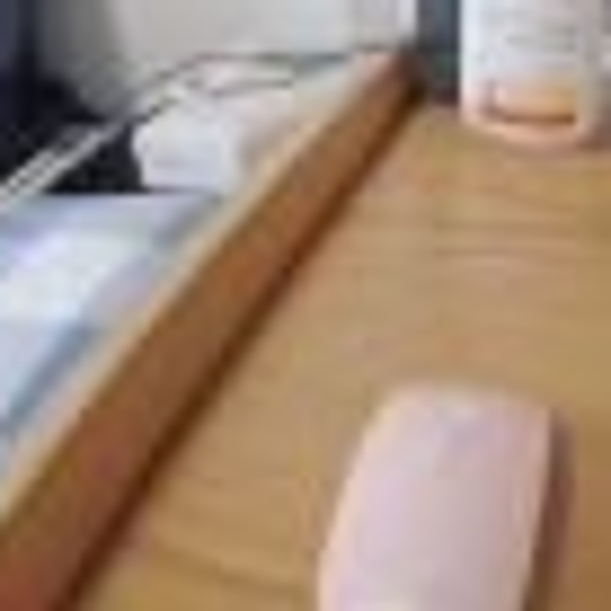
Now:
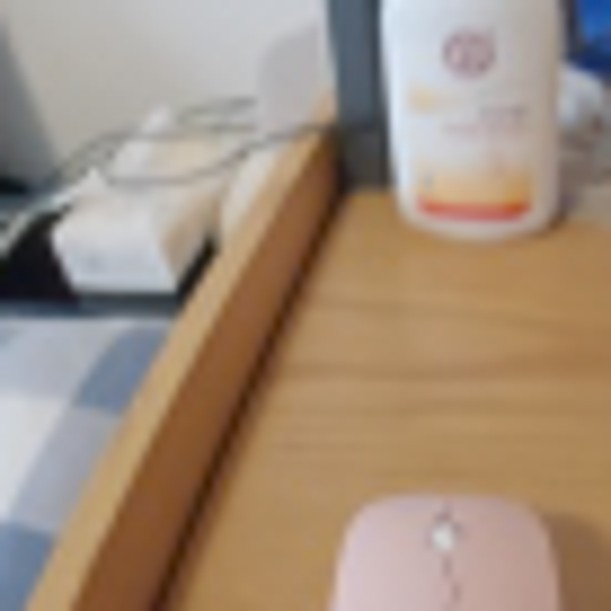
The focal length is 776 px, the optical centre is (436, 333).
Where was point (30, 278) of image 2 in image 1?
[104, 177]
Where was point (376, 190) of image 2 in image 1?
[440, 105]
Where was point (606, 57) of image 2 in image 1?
out of view
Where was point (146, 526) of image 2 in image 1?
[220, 292]
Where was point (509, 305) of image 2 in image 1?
[549, 191]
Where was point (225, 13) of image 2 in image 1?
out of view
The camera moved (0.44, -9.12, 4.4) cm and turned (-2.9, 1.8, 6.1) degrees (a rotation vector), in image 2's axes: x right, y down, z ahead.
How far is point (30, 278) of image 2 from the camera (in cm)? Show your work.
Same point in image 1: (104, 177)
Lens distortion: too large to triangulate
Depth ≈ 60.1 cm
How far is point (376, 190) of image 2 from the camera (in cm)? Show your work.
Same point in image 1: (440, 105)
Lens distortion: too large to triangulate
Depth ≈ 45.6 cm
